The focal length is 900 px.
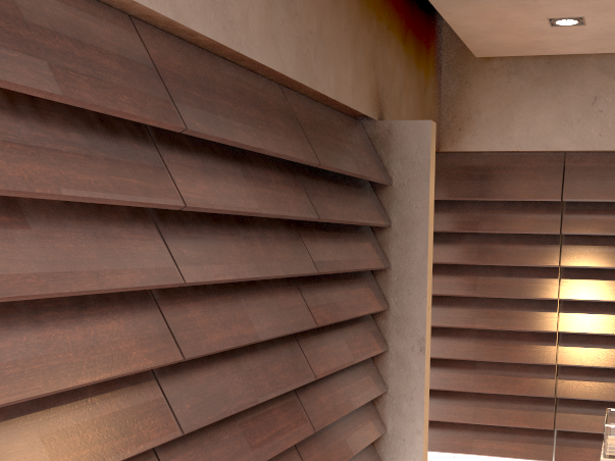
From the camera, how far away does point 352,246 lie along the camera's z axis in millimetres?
3729

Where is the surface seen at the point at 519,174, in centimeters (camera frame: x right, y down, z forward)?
(124, -33, 526)

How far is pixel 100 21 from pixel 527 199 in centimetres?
349

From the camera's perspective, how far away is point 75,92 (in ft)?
6.11

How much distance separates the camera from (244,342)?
8.57 feet

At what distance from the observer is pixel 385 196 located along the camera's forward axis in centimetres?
413

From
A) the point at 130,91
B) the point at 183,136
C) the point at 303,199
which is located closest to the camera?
the point at 130,91

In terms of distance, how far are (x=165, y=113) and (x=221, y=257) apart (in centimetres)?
49

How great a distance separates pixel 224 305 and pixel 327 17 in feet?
4.49

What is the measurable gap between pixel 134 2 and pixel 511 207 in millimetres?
3472

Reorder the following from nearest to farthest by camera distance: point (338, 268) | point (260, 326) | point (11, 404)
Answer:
point (11, 404), point (260, 326), point (338, 268)

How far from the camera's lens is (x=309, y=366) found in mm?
3191

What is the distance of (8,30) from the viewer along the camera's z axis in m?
1.76

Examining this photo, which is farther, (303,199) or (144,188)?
(303,199)

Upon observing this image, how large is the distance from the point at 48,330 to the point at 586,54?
4083 millimetres

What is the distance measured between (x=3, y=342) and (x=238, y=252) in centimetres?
101

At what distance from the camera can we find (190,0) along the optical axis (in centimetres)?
246

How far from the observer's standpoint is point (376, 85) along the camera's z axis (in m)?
4.13

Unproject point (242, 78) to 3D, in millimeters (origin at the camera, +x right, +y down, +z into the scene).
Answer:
(-202, -476, 2903)

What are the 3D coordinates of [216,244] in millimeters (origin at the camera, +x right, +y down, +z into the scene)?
(-251, 40, 2557)

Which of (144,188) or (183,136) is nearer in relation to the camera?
(144,188)

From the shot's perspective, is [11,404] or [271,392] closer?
[11,404]

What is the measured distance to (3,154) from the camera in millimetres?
1703
